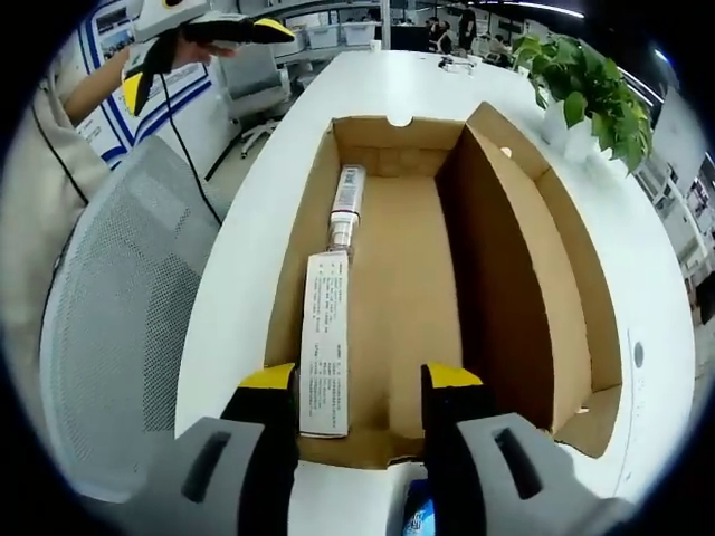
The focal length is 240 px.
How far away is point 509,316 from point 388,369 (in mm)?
102

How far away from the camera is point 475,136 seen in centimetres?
19.4

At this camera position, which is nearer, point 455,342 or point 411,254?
point 455,342

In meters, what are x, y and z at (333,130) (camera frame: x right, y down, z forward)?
(-0.027, -0.146, 0.226)

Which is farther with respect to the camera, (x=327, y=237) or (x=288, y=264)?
(x=327, y=237)

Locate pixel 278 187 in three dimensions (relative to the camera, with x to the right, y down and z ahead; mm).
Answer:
(-110, -106, 300)

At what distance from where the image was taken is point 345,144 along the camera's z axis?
24.7cm

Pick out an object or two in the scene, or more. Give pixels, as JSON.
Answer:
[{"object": "grey mesh chair", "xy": [124, 323]}]

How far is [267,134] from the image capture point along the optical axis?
6.069 feet

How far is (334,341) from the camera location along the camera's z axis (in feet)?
0.421

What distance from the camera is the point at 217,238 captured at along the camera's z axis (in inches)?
10.37

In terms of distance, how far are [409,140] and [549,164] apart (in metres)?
0.210

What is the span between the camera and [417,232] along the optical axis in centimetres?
24.1

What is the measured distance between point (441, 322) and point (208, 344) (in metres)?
0.227

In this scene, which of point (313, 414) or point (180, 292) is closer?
point (313, 414)

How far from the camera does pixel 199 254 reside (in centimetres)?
26.3

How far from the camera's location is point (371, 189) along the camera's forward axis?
27.9cm

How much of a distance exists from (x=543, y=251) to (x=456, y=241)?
101 millimetres
